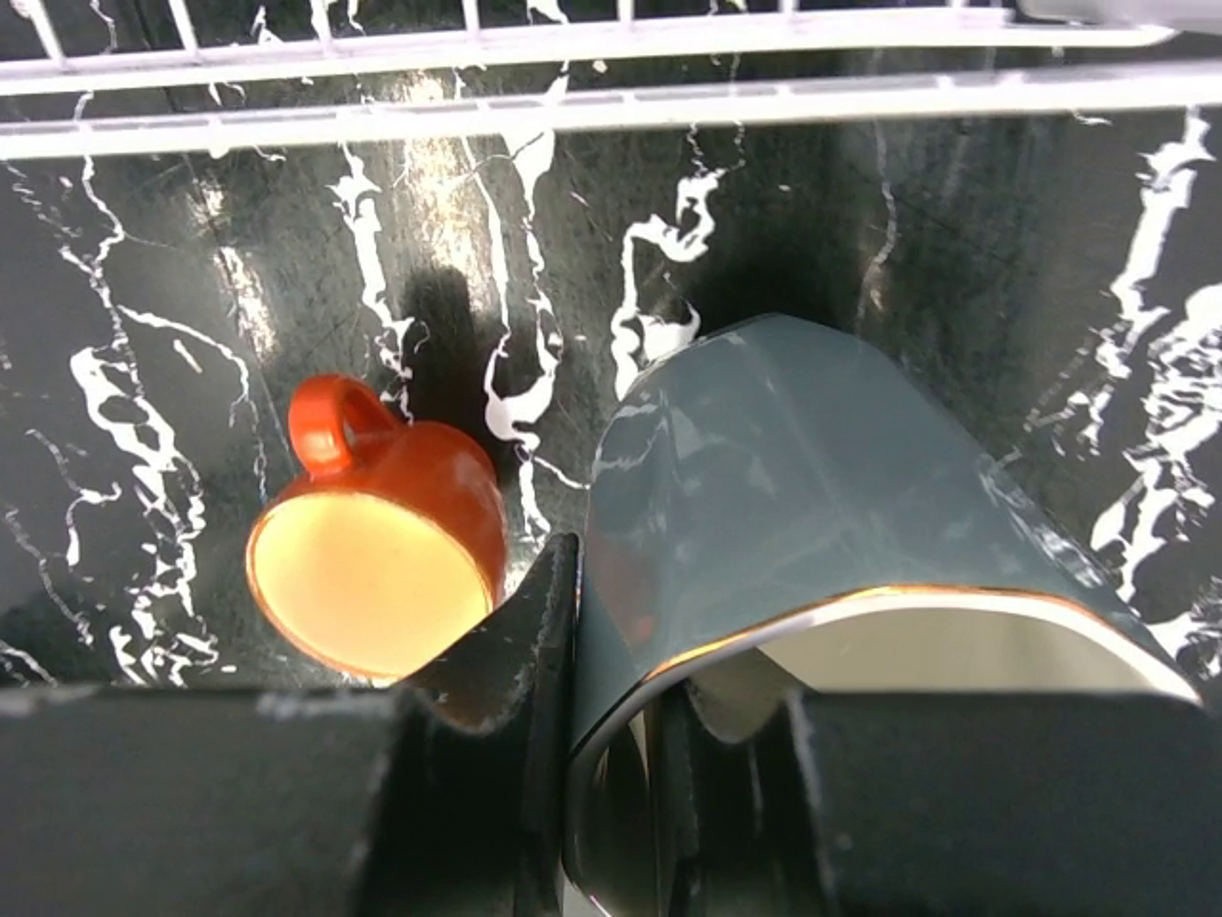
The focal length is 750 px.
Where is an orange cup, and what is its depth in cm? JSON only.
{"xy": [375, 558], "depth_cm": 18.0}
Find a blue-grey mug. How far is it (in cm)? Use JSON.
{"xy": [795, 514], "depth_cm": 9.4}
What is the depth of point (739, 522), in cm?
9.6
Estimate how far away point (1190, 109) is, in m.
0.157
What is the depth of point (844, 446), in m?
0.107
